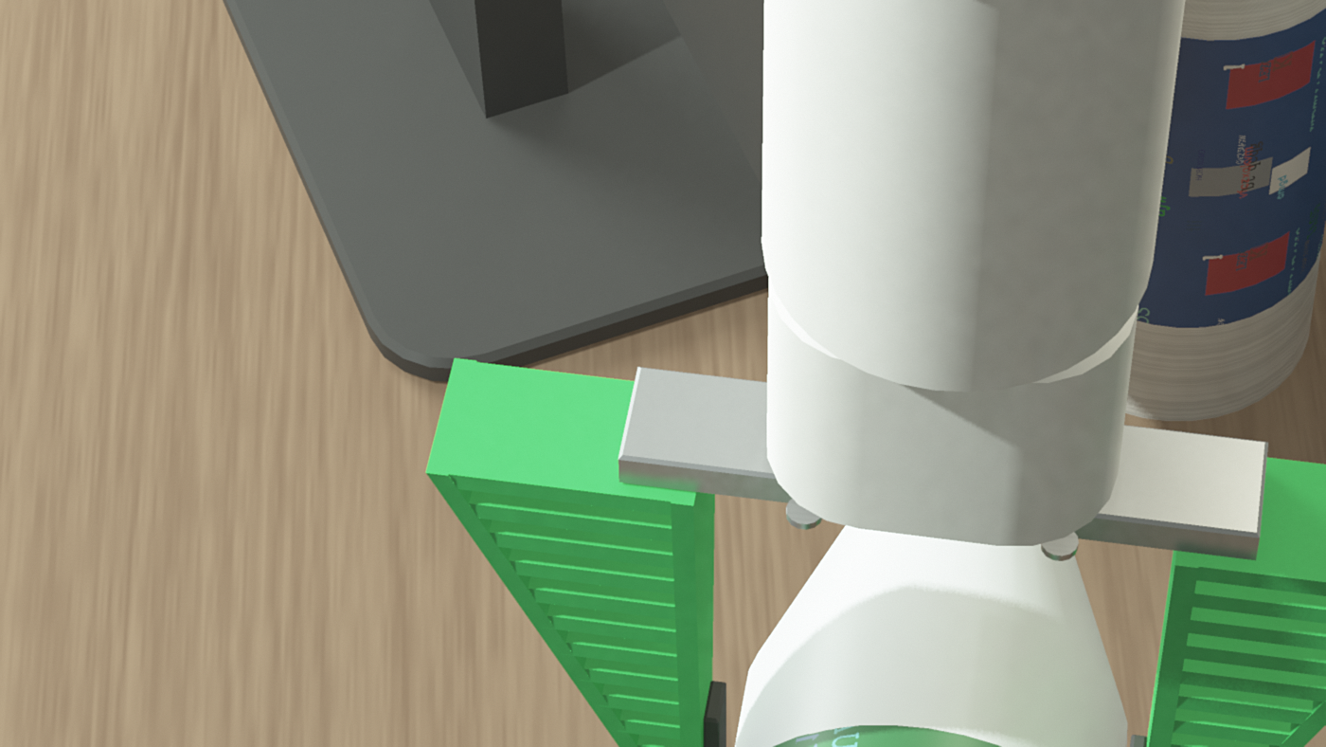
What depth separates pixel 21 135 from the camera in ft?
3.883

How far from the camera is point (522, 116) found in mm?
1168

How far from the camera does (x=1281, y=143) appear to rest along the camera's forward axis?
40.31 inches

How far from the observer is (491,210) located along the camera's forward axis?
3.761 feet

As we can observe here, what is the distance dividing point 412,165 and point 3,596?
0.174 metres

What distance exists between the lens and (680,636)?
58.3 centimetres

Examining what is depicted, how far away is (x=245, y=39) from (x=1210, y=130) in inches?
12.40

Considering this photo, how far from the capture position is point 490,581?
3.543 feet

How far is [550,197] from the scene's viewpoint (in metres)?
1.149

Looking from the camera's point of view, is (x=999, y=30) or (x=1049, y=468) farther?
(x=1049, y=468)

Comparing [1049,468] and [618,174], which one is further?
[618,174]

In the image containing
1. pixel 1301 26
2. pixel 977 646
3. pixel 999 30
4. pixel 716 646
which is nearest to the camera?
pixel 999 30

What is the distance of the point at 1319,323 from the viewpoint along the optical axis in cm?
112.5

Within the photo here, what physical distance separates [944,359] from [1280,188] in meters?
0.555

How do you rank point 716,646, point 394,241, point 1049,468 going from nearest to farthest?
1. point 1049,468
2. point 716,646
3. point 394,241

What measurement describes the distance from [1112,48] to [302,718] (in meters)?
0.622

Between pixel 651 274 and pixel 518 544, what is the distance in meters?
0.563

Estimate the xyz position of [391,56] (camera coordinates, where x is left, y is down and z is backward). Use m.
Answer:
(0.078, -0.091, -1.184)

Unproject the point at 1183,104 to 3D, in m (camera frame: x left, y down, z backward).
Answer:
(-0.128, -0.066, -1.007)

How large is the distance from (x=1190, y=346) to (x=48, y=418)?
309 millimetres

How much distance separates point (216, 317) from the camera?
1139 mm

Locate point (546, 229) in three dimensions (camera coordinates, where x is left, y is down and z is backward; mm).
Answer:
(32, -40, -1141)

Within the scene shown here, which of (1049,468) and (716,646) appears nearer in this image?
(1049,468)
